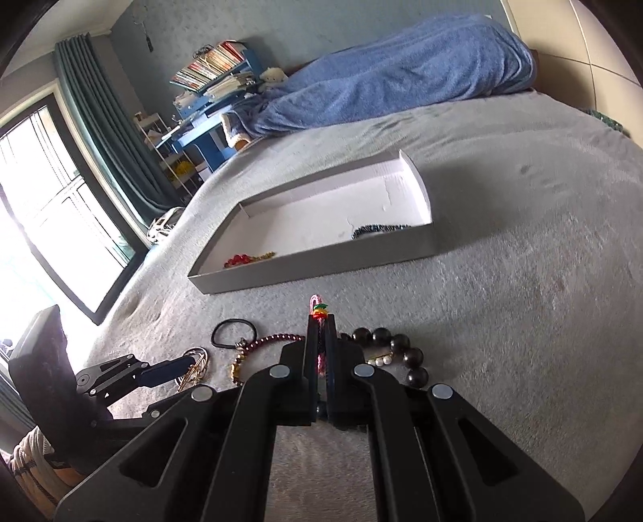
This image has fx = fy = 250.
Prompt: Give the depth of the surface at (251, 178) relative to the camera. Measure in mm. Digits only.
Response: 643

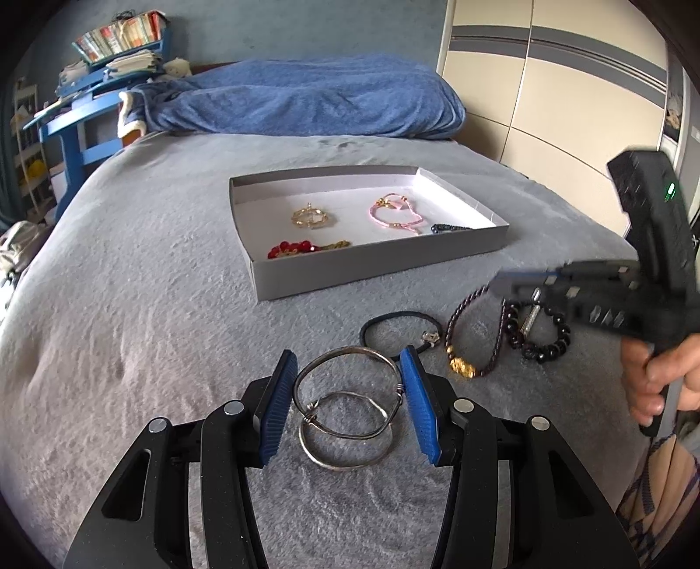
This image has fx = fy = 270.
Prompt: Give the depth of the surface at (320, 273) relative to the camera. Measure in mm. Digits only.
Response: 193

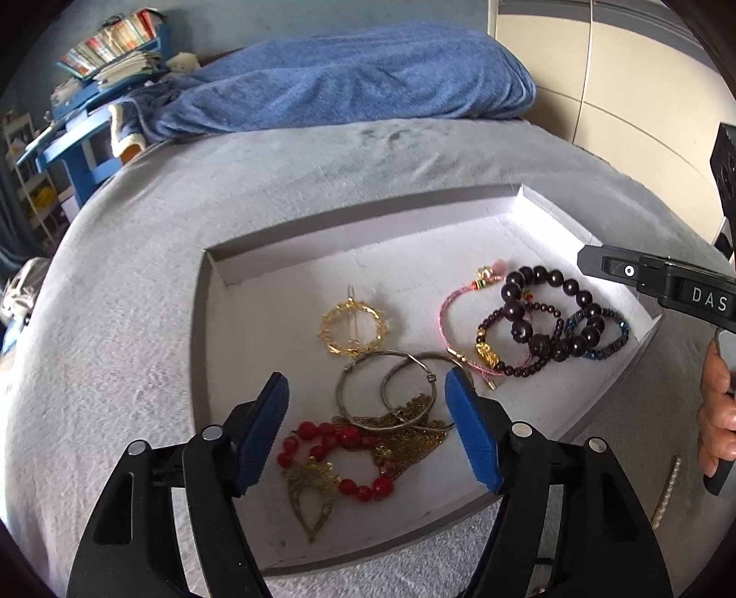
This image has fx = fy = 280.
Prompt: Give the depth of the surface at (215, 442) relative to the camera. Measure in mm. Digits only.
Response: 65

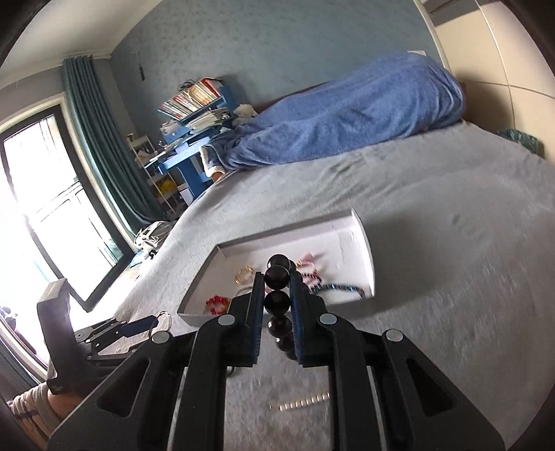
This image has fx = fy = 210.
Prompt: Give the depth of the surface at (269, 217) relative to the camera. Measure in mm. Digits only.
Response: 549

